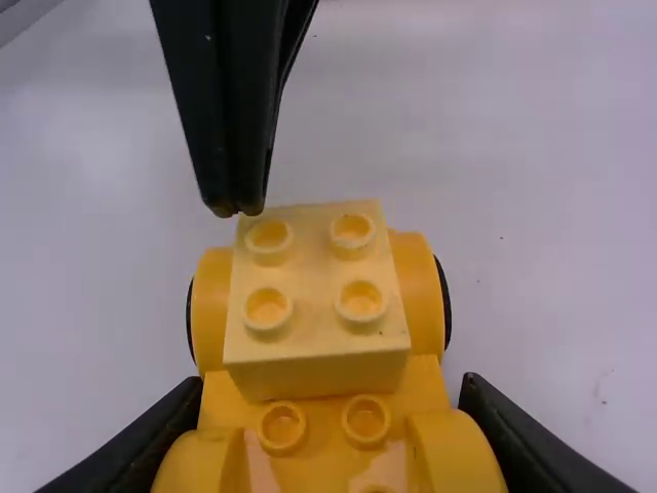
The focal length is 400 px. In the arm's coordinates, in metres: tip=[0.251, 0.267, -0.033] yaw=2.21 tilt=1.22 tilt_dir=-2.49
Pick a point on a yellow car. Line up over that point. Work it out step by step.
Yellow car: at (416, 381)
Where the gripper would land: (332, 398)
Offset right in the picture ~ 0.018 m
Offset up in the picture ~ -0.001 m
Picture right, in the arm's axes = (cos(yaw), sin(yaw)) = (cos(2.21), sin(2.21)) = (-0.597, 0.803)
Picture up, in the arm's axes = (-sin(yaw), cos(yaw)) = (-0.803, -0.597)
Move = offset right * picture right + offset up * picture up = 0.018 * (-0.597, 0.803) + (-0.001) * (-0.803, -0.597) = (-0.010, 0.015) m
Goal = tip + move = (0.251, 0.267) + (-0.010, 0.015) = (0.241, 0.282) m
Length of the move = sqrt((-0.010)**2 + 0.015**2) = 0.018 m
Lined up to begin with (within 0.02 m)? 0.018 < 0.02, so yes
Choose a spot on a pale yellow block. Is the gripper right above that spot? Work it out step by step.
Pale yellow block: at (315, 354)
Where the gripper would land: (332, 398)
Offset right in the picture ~ -0.002 m
Offset up in the picture ~ -0.005 m, after correcting for the viewing angle (in raw pixels, the point is above the landing spot)
Picture right, in the arm's axes = (cos(yaw), sin(yaw)) = (cos(2.21), sin(2.21)) = (-0.597, 0.803)
Picture up, in the arm's axes = (-sin(yaw), cos(yaw)) = (-0.803, -0.597)
Move = offset right * picture right + offset up * picture up = -0.002 * (-0.597, 0.803) + (-0.005) * (-0.803, -0.597) = (0.005, 0.001) m
Goal = tip + move = (0.251, 0.267) + (0.005, 0.001) = (0.256, 0.268) m
Length of the move = sqrt(0.005**2 + 0.001**2) = 0.005 m
Lined up (within 0.02 m)? 0.005 < 0.02, so yes
